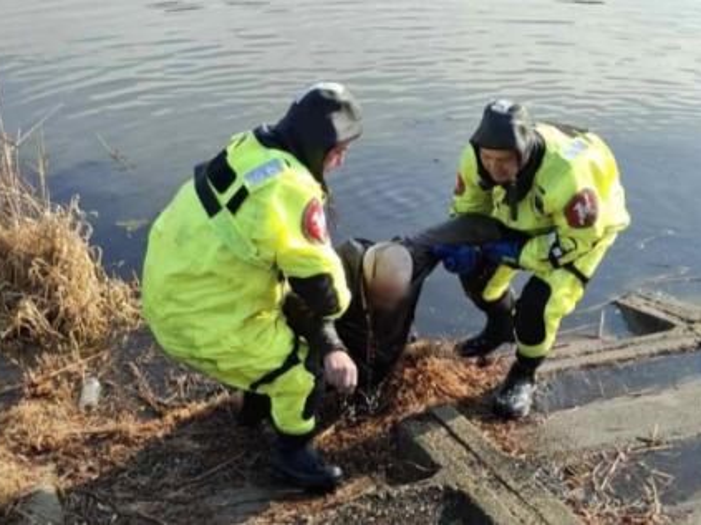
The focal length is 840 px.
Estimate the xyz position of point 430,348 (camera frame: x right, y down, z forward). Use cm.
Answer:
(43, 47, 453)

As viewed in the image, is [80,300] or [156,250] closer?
[156,250]

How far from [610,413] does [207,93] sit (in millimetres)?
7893

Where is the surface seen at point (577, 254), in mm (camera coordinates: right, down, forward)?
(1080, -39, 3939)

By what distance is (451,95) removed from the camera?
1091 centimetres

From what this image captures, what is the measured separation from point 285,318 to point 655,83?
9.76 meters

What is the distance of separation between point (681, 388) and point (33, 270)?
12.9 feet

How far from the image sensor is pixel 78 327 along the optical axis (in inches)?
210

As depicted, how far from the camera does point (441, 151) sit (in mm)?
9170

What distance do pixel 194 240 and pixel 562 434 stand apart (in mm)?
1985

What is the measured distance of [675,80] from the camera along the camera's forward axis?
11864mm

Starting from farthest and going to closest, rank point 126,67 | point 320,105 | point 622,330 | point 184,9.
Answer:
1. point 184,9
2. point 126,67
3. point 622,330
4. point 320,105

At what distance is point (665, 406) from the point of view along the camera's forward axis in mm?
4300

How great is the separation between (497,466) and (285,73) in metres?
8.90

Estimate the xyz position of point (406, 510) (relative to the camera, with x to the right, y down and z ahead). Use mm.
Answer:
(219, 963, 3243)

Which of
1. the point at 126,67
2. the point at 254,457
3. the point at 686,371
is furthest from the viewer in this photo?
the point at 126,67

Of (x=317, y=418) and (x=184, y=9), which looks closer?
(x=317, y=418)

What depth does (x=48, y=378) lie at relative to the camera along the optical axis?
15.8 feet

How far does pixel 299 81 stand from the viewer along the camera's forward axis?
11163 mm

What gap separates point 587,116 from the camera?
1015 centimetres

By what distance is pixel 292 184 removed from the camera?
9.99 feet

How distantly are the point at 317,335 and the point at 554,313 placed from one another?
4.11ft
